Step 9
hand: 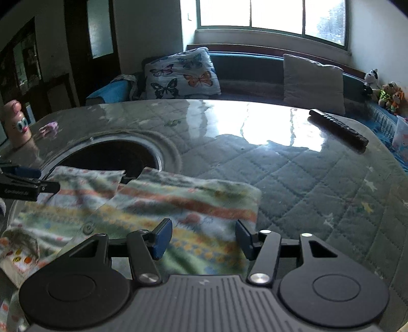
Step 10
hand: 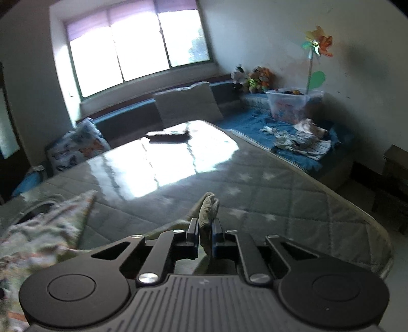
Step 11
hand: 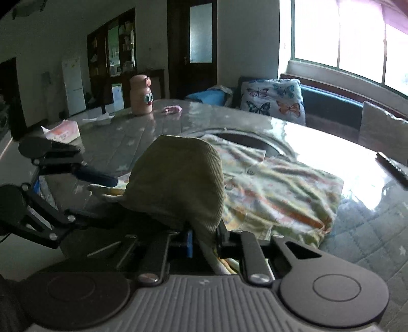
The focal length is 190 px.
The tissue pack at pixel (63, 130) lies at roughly 44.7 centimetres from the camera.
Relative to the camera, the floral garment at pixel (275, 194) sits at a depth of 27.6 centimetres.
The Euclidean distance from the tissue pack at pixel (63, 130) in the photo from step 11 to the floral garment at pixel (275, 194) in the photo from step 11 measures 58.7 centimetres.
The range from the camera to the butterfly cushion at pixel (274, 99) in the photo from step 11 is 152.7 centimetres.
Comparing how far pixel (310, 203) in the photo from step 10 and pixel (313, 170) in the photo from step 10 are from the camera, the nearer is pixel (310, 203) in the photo from step 10.
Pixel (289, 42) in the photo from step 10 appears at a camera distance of 116.9 centimetres.
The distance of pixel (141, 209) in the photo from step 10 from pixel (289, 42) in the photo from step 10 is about 168.9 centimetres.
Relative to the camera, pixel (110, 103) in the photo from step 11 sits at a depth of 396.6 centimetres.
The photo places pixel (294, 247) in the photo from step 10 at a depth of 7.7 centimetres.
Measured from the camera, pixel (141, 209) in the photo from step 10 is 28.0 centimetres away.
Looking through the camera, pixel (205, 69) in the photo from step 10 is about 247.2 centimetres away.
